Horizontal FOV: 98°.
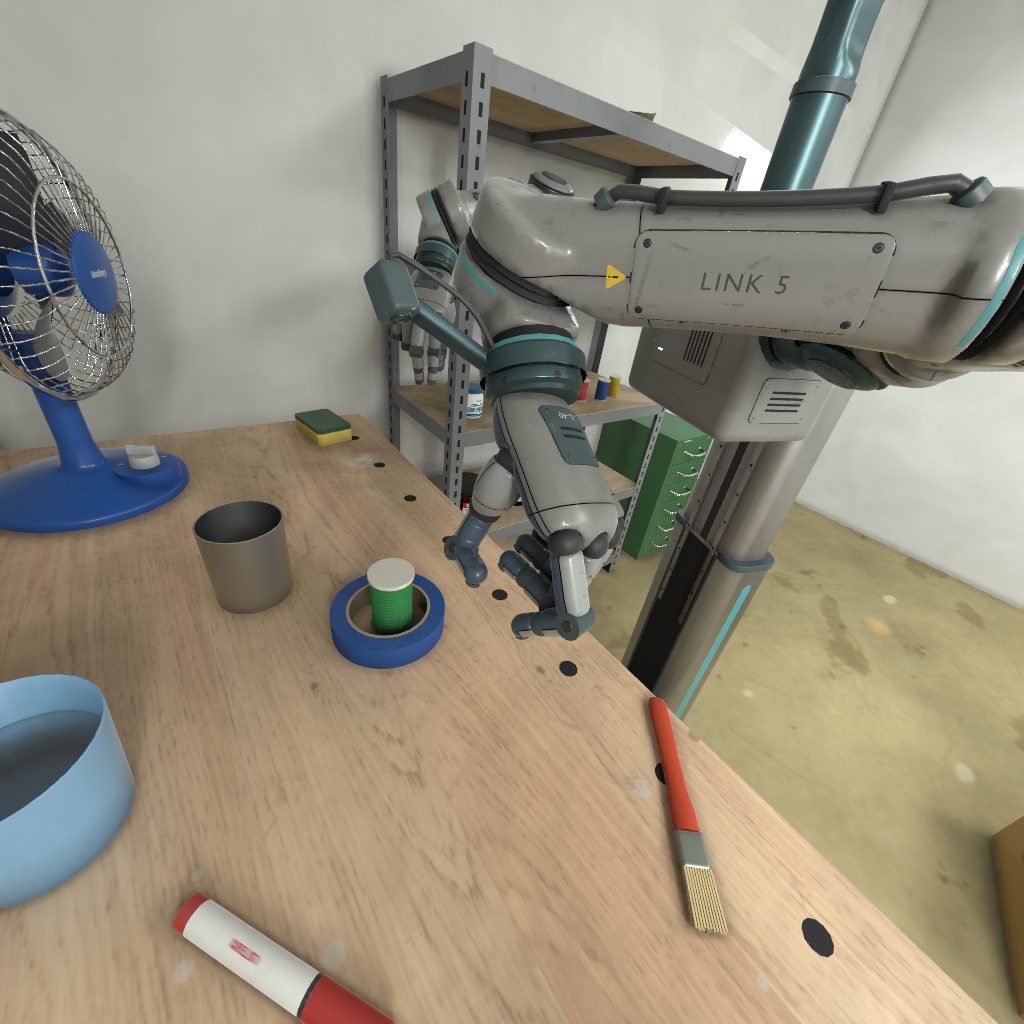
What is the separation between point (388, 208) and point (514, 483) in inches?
46.02

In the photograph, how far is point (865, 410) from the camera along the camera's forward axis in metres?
2.477

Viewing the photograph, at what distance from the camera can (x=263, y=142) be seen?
928mm

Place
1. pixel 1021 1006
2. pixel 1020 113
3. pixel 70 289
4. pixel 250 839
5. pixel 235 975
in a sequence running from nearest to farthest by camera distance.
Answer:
pixel 235 975 < pixel 250 839 < pixel 70 289 < pixel 1021 1006 < pixel 1020 113

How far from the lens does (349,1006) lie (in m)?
0.222

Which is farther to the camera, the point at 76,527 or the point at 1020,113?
the point at 1020,113

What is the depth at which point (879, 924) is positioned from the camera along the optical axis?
0.292m

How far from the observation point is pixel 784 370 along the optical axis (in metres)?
0.555

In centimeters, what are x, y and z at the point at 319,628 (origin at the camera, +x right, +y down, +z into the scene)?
(-19.3, 11.7, 44.0)

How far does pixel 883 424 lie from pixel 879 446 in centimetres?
12.2

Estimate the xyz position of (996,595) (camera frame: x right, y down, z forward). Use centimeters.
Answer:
(246.1, 42.4, 222.5)

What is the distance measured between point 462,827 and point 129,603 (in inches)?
15.43

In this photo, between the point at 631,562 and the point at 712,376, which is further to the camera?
the point at 631,562

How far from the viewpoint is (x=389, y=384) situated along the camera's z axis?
134.3 centimetres

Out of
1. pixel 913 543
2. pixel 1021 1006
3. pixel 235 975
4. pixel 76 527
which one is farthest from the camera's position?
pixel 913 543

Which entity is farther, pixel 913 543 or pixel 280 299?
pixel 913 543

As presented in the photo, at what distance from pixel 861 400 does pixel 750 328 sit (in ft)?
9.722

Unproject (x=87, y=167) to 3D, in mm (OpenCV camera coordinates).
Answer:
(-783, -635, 808)

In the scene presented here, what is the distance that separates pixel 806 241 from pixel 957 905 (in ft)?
5.525

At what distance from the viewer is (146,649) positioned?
0.396 meters

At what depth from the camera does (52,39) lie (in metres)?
0.722

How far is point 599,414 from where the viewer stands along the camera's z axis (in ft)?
4.606

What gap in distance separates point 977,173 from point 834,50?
2.500 m
